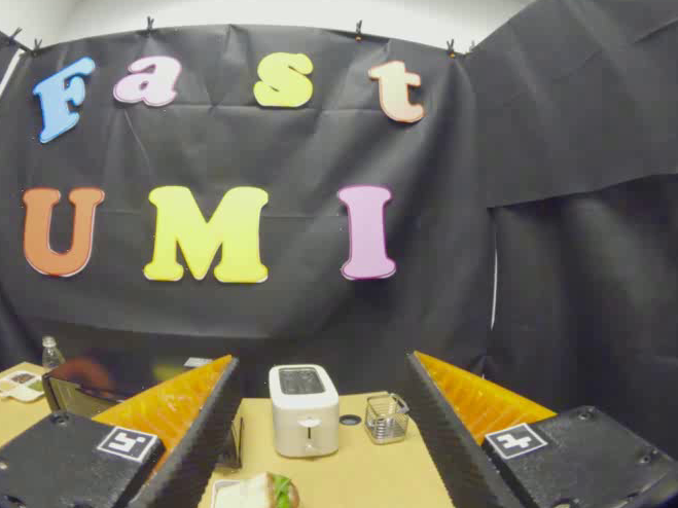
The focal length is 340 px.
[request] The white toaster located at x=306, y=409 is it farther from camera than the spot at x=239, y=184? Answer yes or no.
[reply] no
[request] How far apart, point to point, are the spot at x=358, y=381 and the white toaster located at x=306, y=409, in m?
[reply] ~0.482 metres
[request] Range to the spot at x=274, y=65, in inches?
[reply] ~38.1 inches
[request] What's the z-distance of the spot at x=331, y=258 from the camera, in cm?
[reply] ~96.6 centimetres
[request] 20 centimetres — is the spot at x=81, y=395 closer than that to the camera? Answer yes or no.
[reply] no
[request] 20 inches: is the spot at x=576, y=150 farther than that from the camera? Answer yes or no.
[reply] yes
